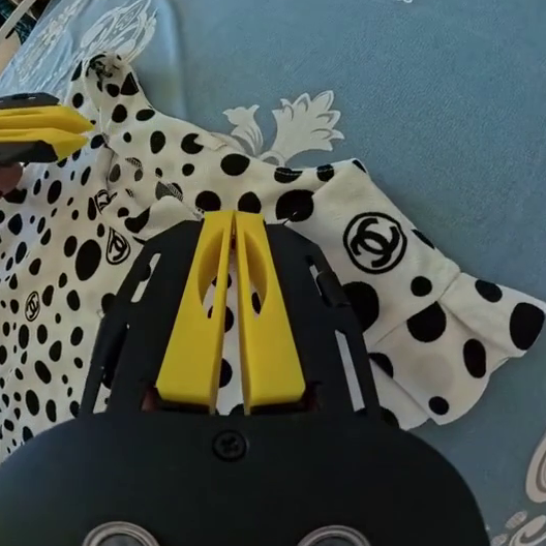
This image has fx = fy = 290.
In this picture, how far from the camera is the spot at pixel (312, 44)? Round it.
about 20cm
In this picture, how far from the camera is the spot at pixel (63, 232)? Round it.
about 26cm
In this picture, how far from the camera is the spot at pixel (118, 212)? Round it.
about 22cm
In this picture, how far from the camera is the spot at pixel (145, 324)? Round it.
about 7cm
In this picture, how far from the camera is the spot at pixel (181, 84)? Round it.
about 24cm
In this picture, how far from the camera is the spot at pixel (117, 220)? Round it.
about 22cm
